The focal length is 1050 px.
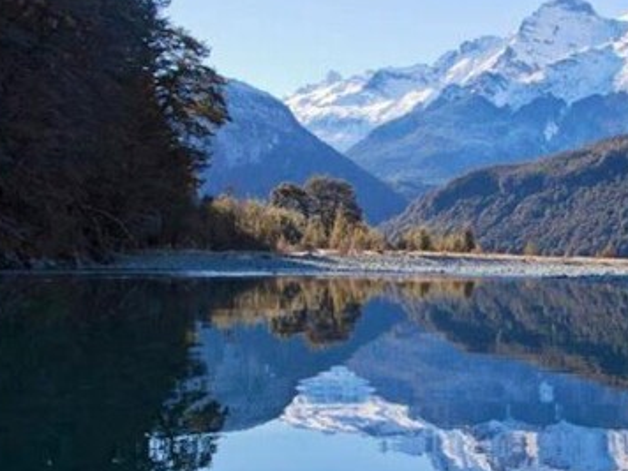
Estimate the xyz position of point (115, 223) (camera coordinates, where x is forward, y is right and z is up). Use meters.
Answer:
(26.79, -4.83, 0.28)

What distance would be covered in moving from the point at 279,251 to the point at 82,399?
2783cm

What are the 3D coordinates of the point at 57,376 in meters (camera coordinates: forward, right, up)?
(6.69, -1.56, -0.88)

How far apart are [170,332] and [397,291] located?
29.1 ft

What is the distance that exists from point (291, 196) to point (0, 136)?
4010 cm

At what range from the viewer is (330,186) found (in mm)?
63950

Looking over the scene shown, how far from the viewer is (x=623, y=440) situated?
510 cm

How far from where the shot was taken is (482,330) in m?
11.1

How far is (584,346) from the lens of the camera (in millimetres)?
9557

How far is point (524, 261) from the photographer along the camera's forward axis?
32906 mm

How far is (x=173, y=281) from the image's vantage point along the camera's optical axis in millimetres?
18780

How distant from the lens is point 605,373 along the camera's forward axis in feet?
25.3

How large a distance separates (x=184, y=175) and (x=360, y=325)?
65.2 ft

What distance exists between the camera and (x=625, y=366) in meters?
8.08

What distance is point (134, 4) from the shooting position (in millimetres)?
27252

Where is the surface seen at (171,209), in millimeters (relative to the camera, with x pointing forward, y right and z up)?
(30598, -3952, 721)
